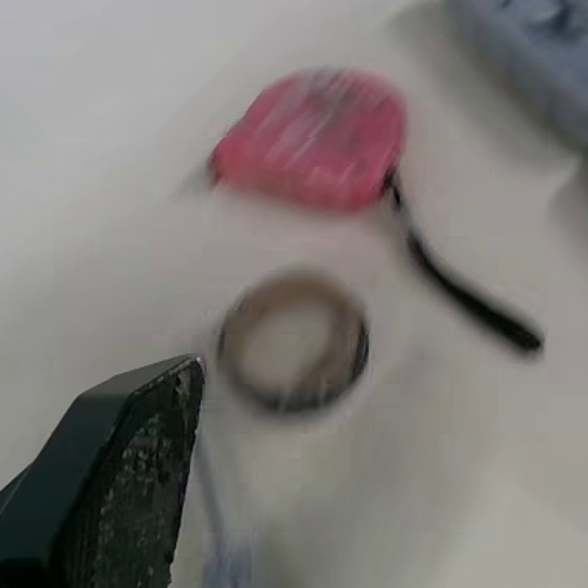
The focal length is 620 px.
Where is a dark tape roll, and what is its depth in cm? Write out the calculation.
Location: (338, 368)
Edges: (244, 394), (346, 292)
Size in the image = sqrt((346 - 244)^2 + (394 - 292)^2) = 144 px
Actual size: about 3.9 cm
Depth = focal length * actual size / size in the image = 620 * 3.9 / 144 = 16.8 cm
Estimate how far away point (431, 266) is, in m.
0.17
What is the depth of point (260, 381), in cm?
15.4
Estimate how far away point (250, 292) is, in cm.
16.9
